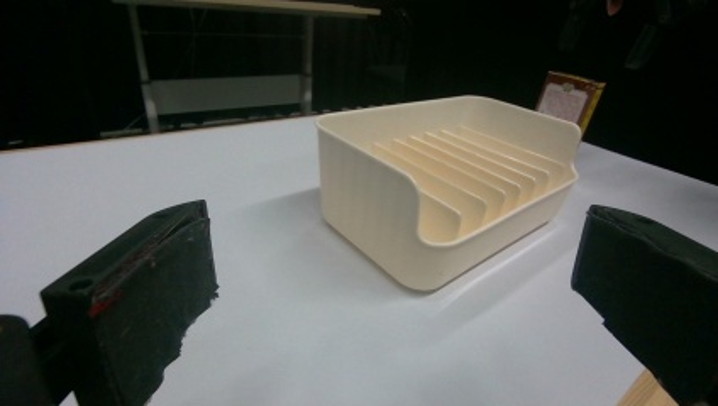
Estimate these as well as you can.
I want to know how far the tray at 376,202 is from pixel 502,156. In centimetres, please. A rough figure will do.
16
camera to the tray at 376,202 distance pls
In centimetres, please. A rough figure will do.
25
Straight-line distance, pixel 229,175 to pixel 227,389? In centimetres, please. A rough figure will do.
25
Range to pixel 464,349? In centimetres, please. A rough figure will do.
23
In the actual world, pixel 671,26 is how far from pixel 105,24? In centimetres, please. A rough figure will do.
194
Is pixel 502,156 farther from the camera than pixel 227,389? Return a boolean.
true
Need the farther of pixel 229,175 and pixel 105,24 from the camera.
pixel 105,24
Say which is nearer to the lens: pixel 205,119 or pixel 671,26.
pixel 671,26
